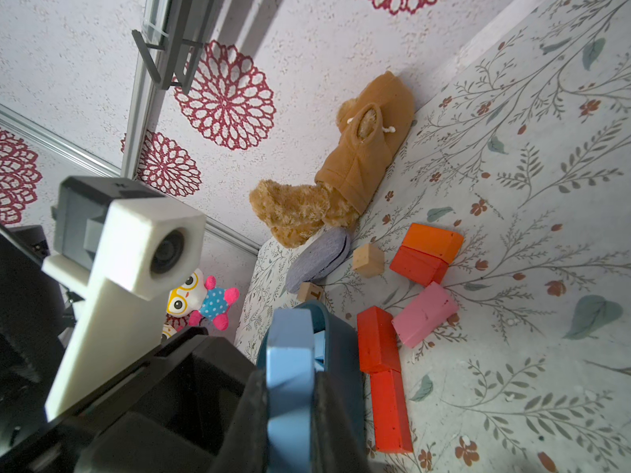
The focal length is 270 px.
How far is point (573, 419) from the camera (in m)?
0.16
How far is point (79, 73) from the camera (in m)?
0.55
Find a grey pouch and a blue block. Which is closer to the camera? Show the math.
Grey pouch: at (323, 256), depth ≈ 42.9 cm
Blue block: at (281, 428), depth ≈ 7.8 cm
Comparison: 7.8 < 42.9
Closer: blue block
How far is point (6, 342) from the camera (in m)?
0.12
